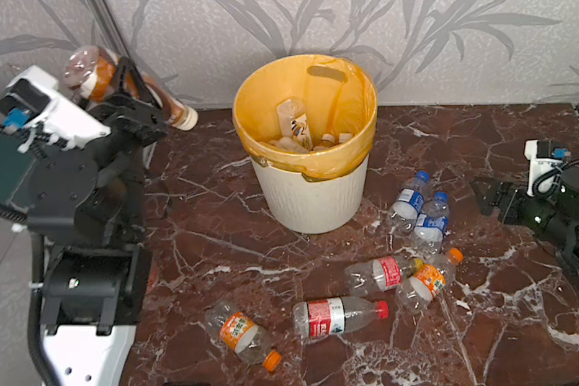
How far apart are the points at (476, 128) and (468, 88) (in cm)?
12.1
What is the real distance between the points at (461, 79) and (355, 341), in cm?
71.3
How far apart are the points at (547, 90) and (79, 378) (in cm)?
119.8
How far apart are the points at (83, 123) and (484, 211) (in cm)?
57.3
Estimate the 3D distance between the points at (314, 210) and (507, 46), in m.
0.640
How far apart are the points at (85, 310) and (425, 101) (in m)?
0.996
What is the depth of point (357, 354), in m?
0.835
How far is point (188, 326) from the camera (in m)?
0.867
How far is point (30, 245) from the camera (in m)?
0.413
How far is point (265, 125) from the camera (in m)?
0.967
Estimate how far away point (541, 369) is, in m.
0.819
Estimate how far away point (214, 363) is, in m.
0.826
